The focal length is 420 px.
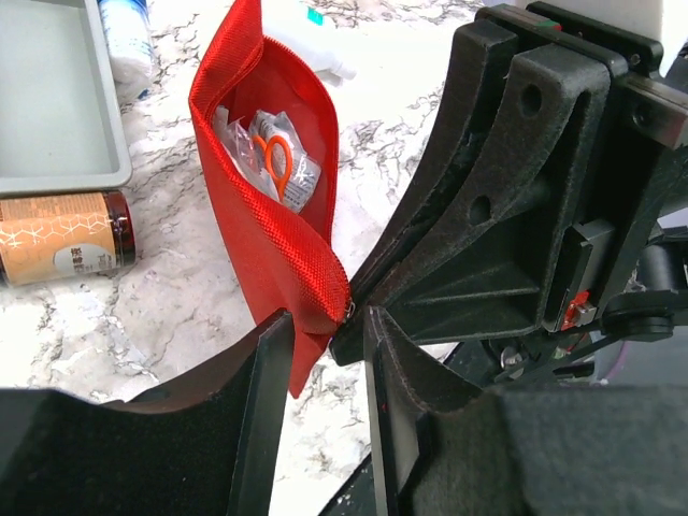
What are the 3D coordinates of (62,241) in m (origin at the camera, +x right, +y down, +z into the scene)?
(-0.144, -0.011, 0.210)

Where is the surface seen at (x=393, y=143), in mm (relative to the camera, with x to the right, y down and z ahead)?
(44, -116, 407)

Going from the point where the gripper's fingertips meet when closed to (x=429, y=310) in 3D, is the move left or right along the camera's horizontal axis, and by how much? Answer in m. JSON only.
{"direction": "right", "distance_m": 0.038}

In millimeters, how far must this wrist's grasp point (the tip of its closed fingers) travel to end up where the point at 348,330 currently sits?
12

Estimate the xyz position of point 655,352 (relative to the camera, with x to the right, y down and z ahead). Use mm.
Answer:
(400, 115, 542)

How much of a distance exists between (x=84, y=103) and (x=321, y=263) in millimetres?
232

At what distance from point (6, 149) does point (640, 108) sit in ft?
1.008

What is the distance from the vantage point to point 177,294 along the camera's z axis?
0.894 feet

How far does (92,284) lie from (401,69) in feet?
1.170

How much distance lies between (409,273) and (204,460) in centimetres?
9.7

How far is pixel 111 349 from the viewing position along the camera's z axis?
0.245 meters

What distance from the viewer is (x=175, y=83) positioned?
0.309 meters

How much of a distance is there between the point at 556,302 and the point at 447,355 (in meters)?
0.233

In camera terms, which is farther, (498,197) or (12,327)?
(12,327)

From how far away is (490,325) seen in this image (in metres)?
0.164

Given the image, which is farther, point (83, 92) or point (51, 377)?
point (83, 92)

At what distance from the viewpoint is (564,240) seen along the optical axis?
13.4 centimetres

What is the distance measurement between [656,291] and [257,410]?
13.72 inches

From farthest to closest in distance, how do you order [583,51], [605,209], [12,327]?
[12,327]
[605,209]
[583,51]

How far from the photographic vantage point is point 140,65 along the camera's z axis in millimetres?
265

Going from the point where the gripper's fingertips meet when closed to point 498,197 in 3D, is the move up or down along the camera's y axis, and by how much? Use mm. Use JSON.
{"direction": "up", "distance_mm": 37}

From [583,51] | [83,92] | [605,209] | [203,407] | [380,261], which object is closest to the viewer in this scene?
[203,407]

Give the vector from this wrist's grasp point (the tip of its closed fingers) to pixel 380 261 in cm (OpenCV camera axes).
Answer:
(1.9, -1.9, 0.5)

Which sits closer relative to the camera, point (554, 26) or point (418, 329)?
point (554, 26)

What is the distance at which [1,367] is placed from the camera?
219 millimetres

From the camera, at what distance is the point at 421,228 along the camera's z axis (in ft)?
0.484

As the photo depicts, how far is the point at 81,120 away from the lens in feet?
0.881
